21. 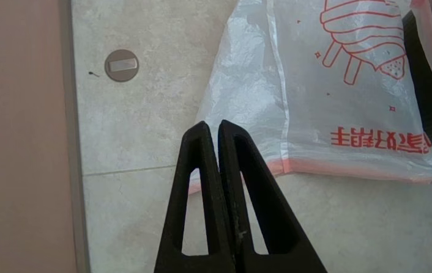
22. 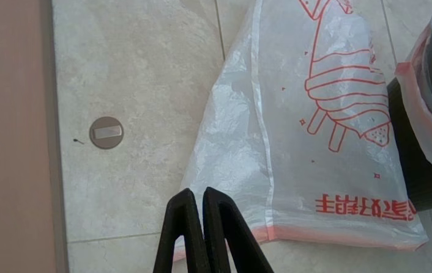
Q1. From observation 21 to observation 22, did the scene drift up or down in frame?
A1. down

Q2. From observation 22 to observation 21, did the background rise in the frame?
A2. yes

